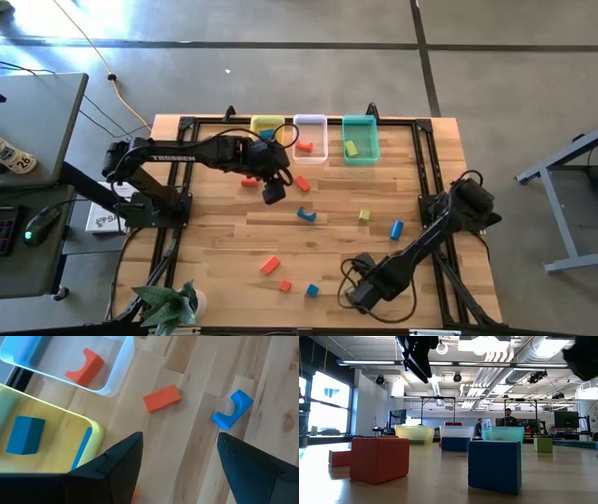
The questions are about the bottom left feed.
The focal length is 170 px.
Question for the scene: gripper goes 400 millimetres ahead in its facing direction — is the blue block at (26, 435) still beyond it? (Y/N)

N

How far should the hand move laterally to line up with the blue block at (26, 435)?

24.0 centimetres to the left

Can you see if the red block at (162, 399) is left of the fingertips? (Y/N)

Y

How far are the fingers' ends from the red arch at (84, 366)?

25.4 centimetres

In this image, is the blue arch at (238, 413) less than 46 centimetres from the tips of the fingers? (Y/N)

Y

